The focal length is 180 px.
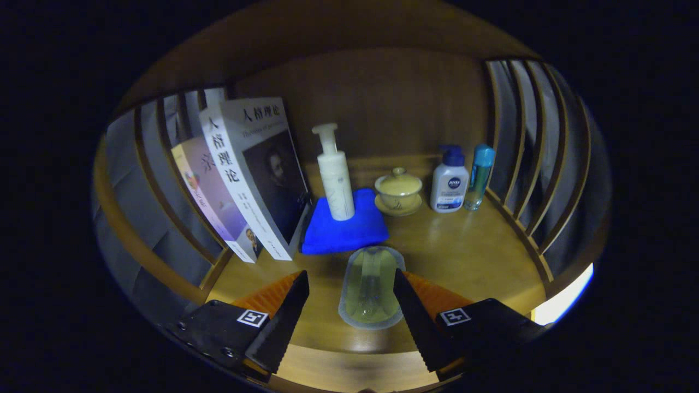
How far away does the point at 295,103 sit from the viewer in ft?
0.887

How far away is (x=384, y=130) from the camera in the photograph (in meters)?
0.299

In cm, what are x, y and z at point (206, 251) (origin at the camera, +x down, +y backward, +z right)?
(9.2, -21.2, -24.6)

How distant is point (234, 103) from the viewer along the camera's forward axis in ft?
0.423

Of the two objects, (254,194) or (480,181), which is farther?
(480,181)

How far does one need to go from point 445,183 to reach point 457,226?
8.8 centimetres

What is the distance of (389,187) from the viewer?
28.7cm

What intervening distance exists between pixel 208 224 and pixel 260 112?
21.9 centimetres

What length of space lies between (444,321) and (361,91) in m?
0.349

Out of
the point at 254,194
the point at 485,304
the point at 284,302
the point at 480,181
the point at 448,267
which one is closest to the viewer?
the point at 485,304

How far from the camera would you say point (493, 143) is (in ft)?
0.824

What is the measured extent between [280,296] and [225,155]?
0.163m

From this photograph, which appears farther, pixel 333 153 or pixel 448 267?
pixel 333 153

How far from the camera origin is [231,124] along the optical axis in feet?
0.441

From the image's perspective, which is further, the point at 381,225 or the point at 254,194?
the point at 381,225

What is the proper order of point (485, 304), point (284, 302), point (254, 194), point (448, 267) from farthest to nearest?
point (448, 267)
point (254, 194)
point (284, 302)
point (485, 304)

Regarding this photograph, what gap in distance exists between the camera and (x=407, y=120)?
281mm

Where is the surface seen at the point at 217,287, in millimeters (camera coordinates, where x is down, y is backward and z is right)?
(164, -202, -231)

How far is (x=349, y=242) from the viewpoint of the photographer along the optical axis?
0.842ft

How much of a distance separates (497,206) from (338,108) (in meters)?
0.377

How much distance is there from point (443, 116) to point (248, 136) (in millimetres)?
320

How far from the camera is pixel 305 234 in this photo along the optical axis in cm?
27.0

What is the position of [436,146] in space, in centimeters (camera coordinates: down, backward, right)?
(-13.0, -30.6, 16.2)
